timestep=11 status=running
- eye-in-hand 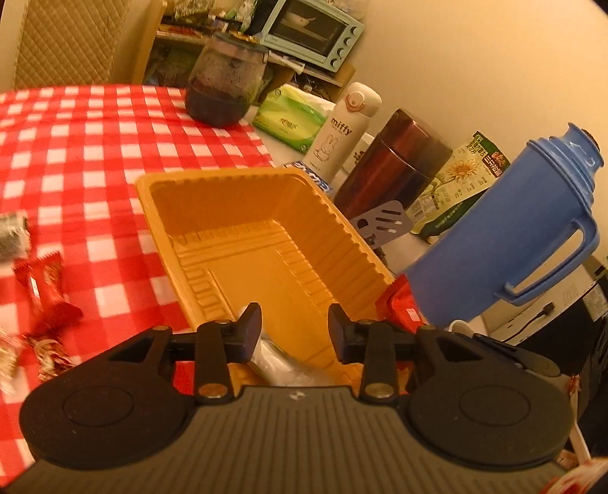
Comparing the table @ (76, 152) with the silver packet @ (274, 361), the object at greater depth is the table.
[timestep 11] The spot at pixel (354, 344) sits 9 cm from the camera.
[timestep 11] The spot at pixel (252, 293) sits 27 cm from the camera.
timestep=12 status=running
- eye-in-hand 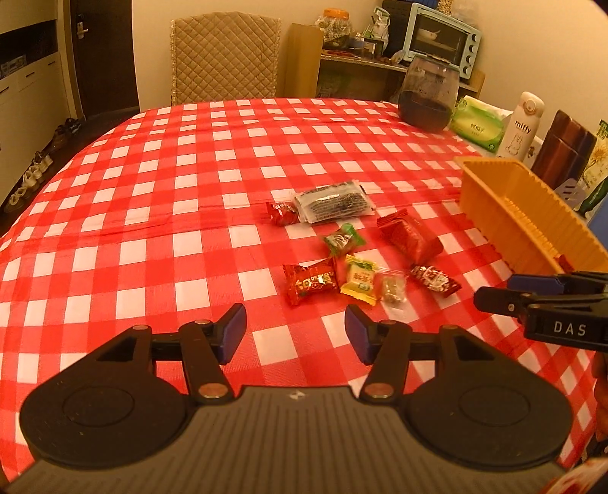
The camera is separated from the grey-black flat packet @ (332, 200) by 28 cm.
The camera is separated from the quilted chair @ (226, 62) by 90 cm.
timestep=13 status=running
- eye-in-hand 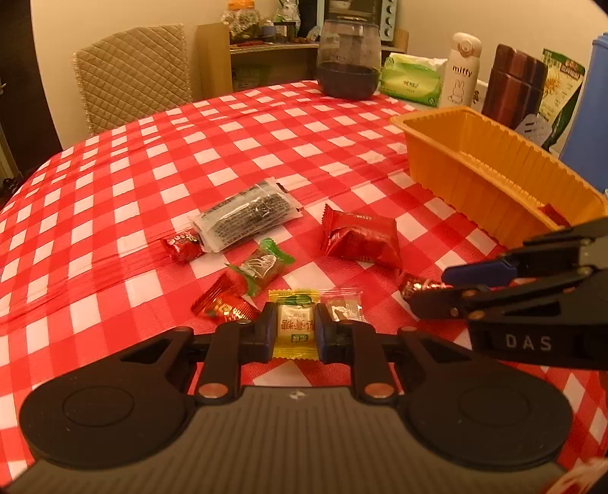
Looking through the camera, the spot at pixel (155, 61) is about 77 cm away.
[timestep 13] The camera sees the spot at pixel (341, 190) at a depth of 27 cm.
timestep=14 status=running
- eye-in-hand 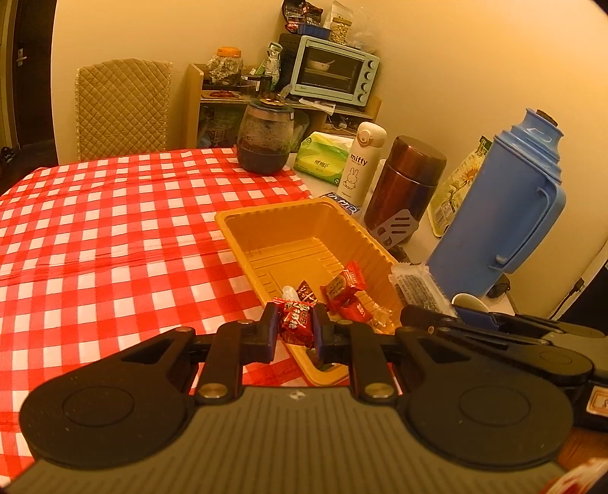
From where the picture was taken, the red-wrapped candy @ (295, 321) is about 13 cm away.
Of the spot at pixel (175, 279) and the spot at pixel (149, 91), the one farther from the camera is the spot at pixel (149, 91).
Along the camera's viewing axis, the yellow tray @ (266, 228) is 43 cm out.
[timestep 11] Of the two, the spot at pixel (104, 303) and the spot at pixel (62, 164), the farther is the spot at pixel (62, 164).
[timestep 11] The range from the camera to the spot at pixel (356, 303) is 31 cm.
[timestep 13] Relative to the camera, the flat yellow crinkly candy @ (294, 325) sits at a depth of 13 cm.
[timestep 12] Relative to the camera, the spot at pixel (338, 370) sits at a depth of 18 cm.
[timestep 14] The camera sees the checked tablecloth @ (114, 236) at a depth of 39 cm.
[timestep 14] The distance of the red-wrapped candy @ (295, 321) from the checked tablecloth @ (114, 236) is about 39 cm.
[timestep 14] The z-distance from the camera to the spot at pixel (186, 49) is 104 cm.
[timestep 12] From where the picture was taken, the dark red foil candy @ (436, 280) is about 23 cm away.
